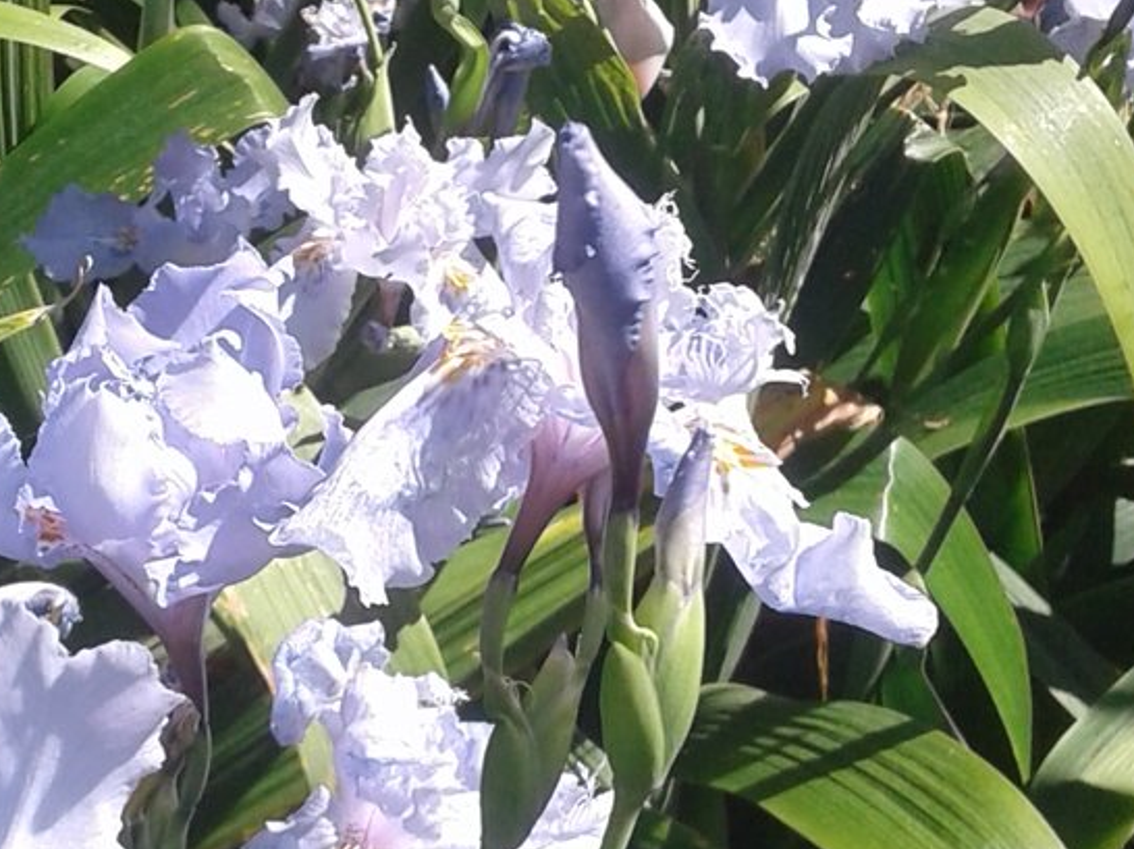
Please identify which of the spot at (214, 505) and the spot at (1014, 289) is nearest the camera.

The spot at (214, 505)

Could you tell me how far apart the spot at (32, 829) and the unopened bud at (611, 299) really are? A rough figure will do.

4 in

In this picture, how far from the camera is the unopened bud at (611, 299)? A rough figure will do.

16 in

Can you estimate how far the spot at (158, 490) is from the spot at (1014, 289)? A rough figure will do.

13 in

What depth does the camera see the spot at (32, 829) at? A rough figure will do.

15 in

How far off is the spot at (158, 490) from whoever took this picture? A rough figure will do.

16 in

